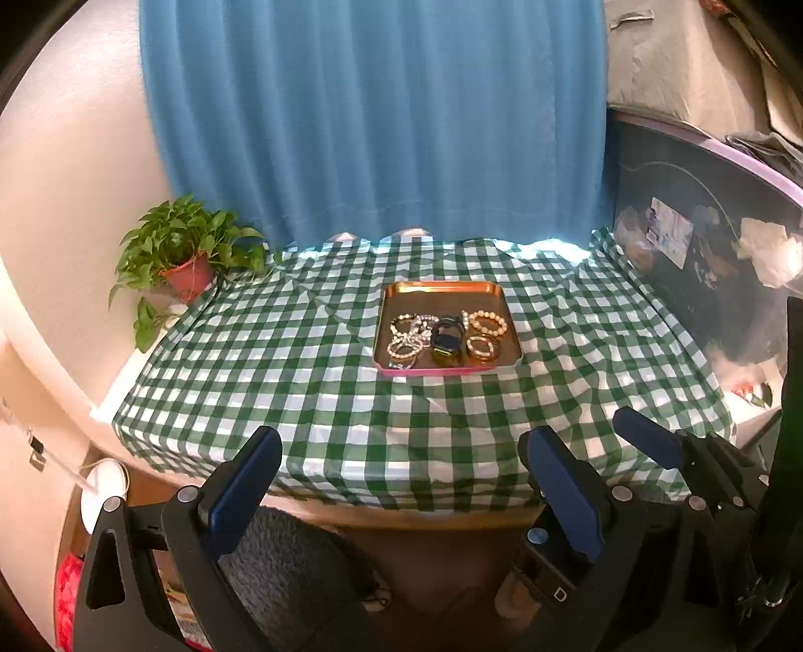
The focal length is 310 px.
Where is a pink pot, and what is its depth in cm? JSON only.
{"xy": [190, 277], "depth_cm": 64.0}
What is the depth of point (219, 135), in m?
0.59
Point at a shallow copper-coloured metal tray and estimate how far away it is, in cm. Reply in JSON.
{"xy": [408, 297], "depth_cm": 65.3}
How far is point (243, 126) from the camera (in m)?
0.57
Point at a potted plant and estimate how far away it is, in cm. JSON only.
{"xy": [182, 245], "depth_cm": 60.6}
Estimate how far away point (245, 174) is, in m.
0.66
